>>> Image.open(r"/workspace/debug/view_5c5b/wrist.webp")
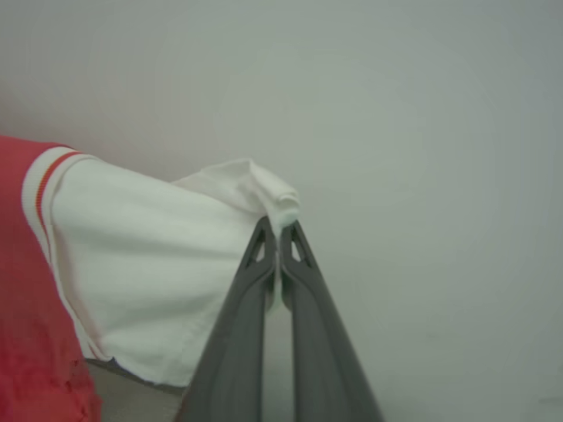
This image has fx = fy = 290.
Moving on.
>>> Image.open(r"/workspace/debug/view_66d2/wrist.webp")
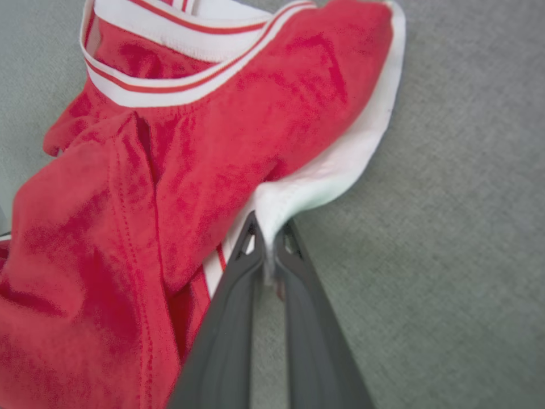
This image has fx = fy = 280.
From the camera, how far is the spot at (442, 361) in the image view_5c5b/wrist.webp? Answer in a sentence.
The spot at (442, 361) in the image view_5c5b/wrist.webp is at a depth of 36.4 cm.
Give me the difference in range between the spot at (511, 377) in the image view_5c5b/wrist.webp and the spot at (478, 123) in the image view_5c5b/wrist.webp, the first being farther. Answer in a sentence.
The distance from the camera to the spot at (511, 377) in the image view_5c5b/wrist.webp exceeds that to the spot at (478, 123) in the image view_5c5b/wrist.webp by 15.1 cm.
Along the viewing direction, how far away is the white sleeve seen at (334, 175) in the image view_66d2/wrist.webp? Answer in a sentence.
Seen from the camera, the white sleeve seen at (334, 175) in the image view_66d2/wrist.webp lies at a depth of 10.3 cm.
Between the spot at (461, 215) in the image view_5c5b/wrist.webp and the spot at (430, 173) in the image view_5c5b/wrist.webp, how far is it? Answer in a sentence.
The spot at (430, 173) in the image view_5c5b/wrist.webp and the spot at (461, 215) in the image view_5c5b/wrist.webp sit about 5.6 cm from each other.
